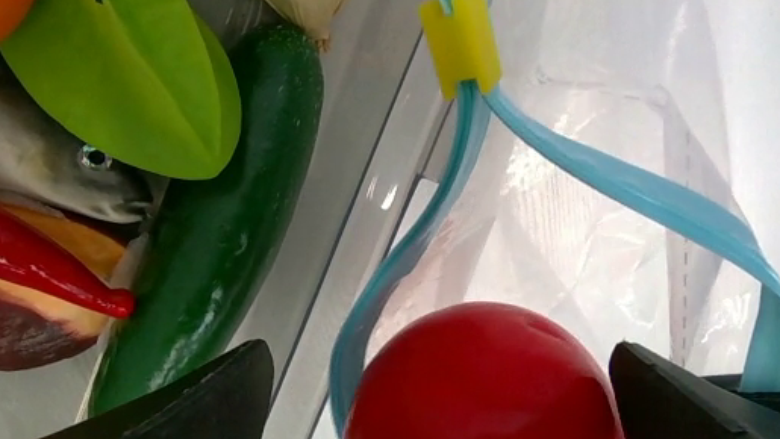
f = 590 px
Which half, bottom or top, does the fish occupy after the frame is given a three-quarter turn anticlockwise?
Top.
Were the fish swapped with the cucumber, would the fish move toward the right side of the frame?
Yes.
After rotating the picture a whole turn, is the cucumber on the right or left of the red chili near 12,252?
Right.
